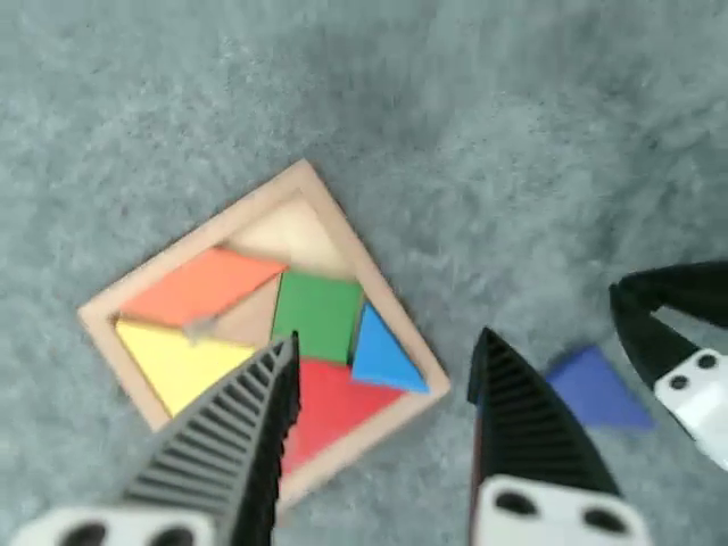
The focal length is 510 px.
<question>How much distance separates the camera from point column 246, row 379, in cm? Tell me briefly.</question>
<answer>From the viewpoint of this photo, point column 246, row 379 is 10.6 centimeters away.</answer>
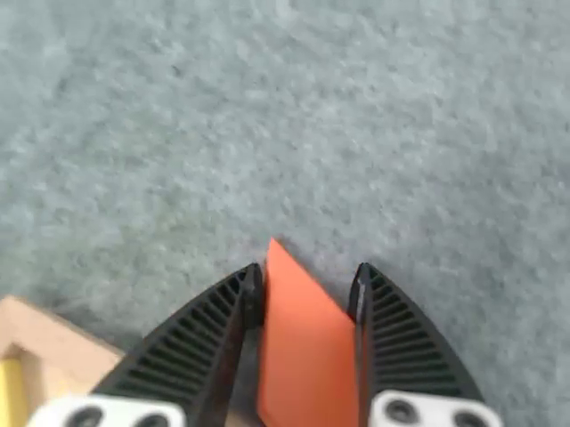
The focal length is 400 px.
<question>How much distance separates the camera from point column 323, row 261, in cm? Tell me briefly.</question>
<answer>From the viewpoint of this photo, point column 323, row 261 is 12.7 centimeters away.</answer>
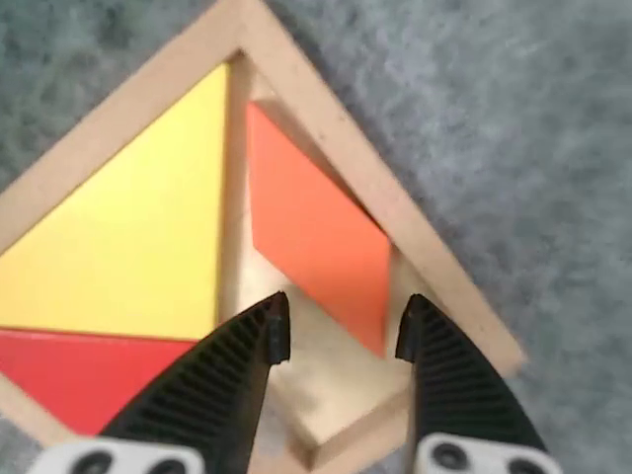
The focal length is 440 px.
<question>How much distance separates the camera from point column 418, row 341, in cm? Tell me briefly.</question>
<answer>From the viewpoint of this photo, point column 418, row 341 is 10.3 centimeters away.</answer>
